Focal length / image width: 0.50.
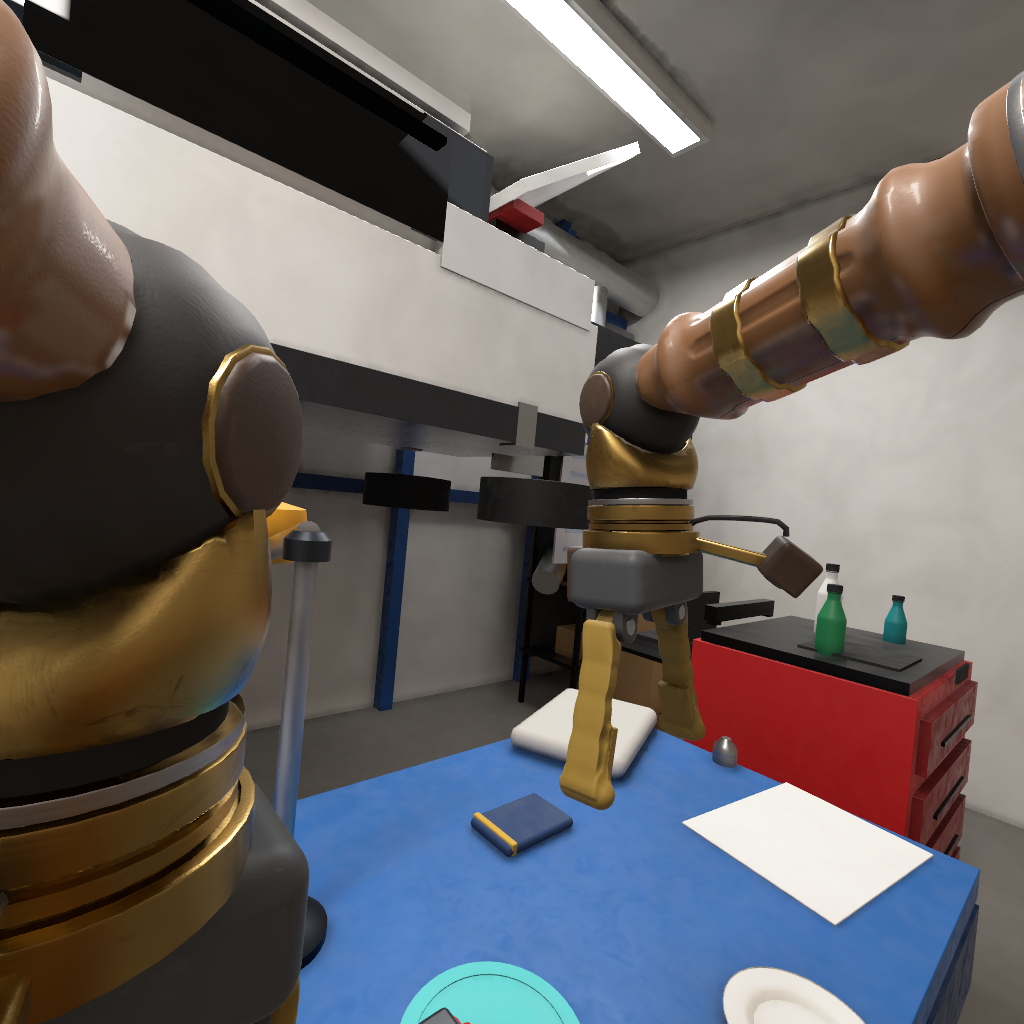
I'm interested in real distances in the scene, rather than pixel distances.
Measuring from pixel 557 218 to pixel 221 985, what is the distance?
4487 mm

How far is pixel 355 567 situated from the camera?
316.5 centimetres

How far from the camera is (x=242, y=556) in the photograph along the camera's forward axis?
0.313ft

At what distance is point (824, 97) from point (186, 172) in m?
2.93

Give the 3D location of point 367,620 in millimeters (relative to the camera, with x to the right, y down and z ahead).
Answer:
(-872, 655, 3240)

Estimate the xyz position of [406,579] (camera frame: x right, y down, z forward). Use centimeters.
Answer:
(-66.8, 42.7, 339.9)

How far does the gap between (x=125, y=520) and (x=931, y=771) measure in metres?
1.69

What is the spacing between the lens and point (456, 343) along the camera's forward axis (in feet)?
6.23

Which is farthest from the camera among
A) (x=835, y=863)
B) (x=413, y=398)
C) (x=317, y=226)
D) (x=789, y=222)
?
(x=789, y=222)

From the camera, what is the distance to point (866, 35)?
2292 millimetres

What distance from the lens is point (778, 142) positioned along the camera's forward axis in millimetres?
2973

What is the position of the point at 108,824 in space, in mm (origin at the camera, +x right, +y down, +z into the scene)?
(-63, 49, 83)

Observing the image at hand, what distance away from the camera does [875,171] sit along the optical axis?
313.5cm

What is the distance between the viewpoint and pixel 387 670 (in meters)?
3.25

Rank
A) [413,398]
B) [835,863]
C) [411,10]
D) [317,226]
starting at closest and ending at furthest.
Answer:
[835,863] < [317,226] < [413,398] < [411,10]

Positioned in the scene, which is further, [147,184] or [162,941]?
[147,184]

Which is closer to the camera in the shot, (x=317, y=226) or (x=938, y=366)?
(x=317, y=226)

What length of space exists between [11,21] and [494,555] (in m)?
3.83

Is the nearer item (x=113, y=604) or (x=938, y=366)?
(x=113, y=604)

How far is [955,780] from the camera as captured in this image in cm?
149.5

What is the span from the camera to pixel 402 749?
2784 mm

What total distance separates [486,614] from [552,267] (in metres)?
2.44

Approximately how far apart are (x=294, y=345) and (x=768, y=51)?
8.333 feet
